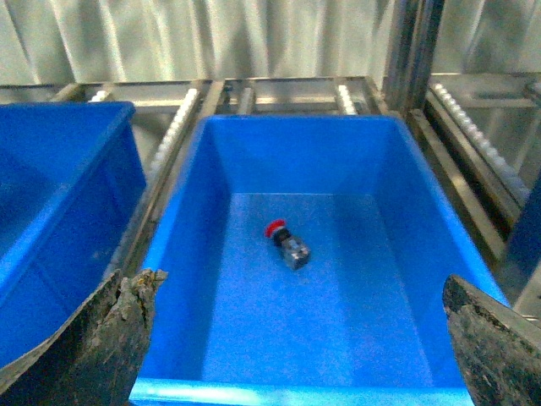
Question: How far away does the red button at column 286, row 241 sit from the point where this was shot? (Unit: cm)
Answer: 55.2

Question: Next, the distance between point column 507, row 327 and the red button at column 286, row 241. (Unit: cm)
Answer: 47.9

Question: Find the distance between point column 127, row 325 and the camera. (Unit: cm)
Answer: 8.3

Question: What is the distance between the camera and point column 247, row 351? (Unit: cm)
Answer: 44.2

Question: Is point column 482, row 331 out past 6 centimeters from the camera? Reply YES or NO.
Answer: YES

